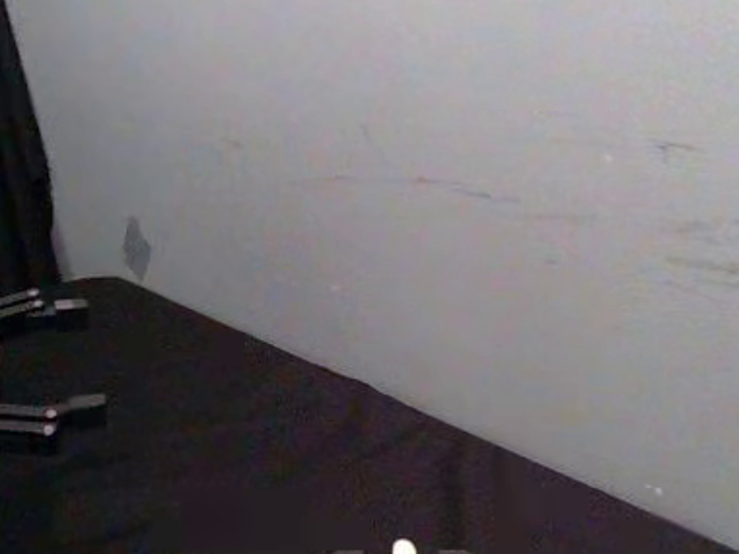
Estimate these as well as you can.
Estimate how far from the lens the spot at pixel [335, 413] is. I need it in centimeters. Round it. The camera is 58 cm from the spot at pixel [335, 413].
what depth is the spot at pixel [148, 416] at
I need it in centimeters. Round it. Depth: 59 cm.
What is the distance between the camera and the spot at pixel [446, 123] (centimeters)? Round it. I'd say 50 cm.
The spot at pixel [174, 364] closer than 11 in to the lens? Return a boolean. false
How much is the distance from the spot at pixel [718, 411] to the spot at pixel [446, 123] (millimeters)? Looks like 238 mm.
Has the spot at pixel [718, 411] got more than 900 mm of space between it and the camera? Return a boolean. false
